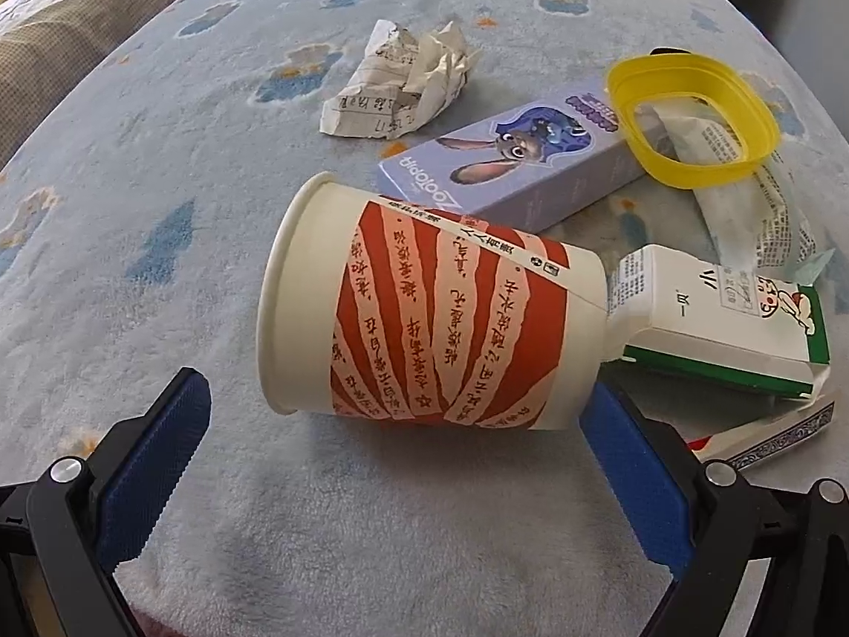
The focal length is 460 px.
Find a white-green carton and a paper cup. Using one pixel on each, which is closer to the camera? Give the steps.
White-green carton: pixel (682, 315), depth ≈ 12.3 cm
Paper cup: pixel (393, 312), depth ≈ 10.1 cm
Comparison: 10.1 < 12.3
Closer to the camera: paper cup
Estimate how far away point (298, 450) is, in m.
0.138
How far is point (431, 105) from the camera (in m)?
0.218
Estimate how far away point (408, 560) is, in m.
0.113
